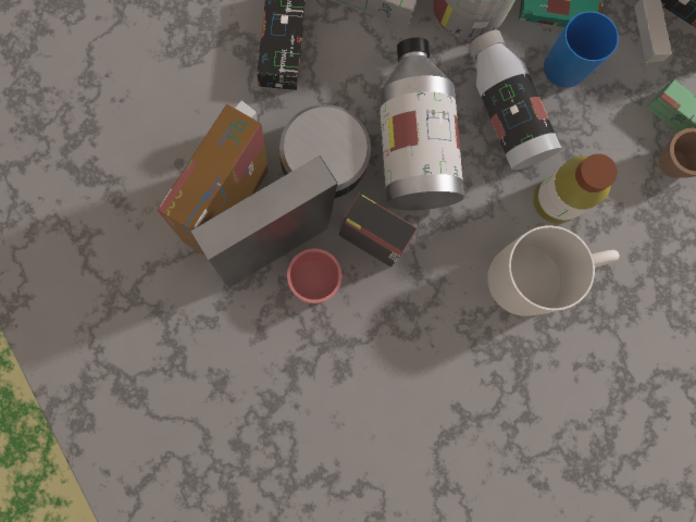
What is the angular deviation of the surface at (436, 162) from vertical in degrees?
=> 80°
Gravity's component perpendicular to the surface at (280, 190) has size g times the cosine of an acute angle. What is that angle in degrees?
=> 0°
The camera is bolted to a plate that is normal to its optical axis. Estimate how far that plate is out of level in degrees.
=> 10°
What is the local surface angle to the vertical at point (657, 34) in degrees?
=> 89°
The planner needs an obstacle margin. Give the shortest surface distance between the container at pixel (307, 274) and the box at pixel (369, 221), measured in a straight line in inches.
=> 1.0 inches
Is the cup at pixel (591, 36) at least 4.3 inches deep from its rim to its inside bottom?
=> no
